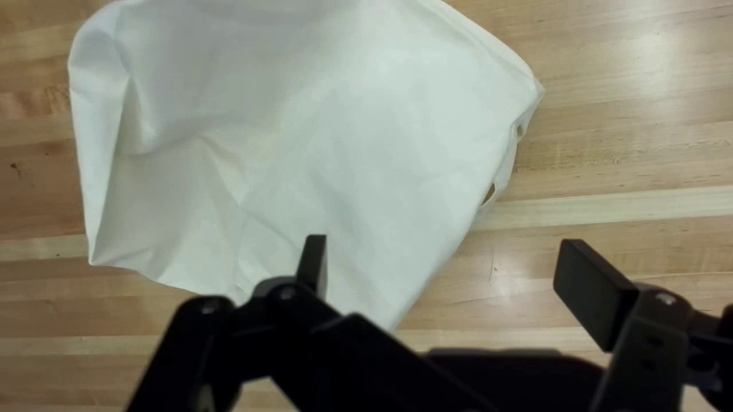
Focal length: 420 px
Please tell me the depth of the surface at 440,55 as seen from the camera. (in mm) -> 294 millimeters
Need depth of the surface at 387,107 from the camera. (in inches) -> 12.4 inches
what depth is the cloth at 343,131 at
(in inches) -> 12.5 inches
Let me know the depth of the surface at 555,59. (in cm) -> 33.5 centimeters
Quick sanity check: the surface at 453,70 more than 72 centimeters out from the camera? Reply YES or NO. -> NO
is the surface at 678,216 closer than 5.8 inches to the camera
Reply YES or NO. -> NO
